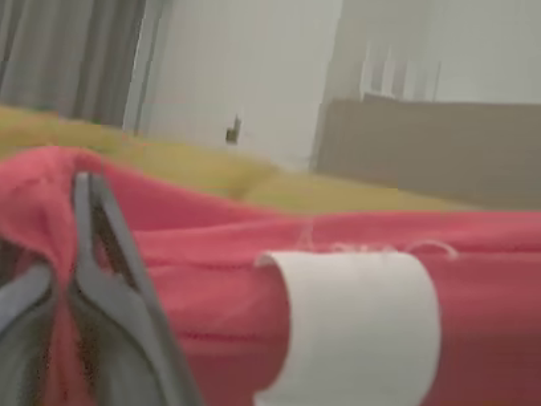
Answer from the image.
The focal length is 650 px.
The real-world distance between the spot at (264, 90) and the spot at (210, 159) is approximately 1.5 ft.
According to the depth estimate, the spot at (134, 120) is 11.1 ft from the camera.
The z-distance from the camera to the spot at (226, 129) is 8.0 ft.
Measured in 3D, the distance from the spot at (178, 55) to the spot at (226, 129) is 2.4 ft.
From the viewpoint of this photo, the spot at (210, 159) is 6.1 ft away.
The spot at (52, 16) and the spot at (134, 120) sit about 2.4 ft from each other.
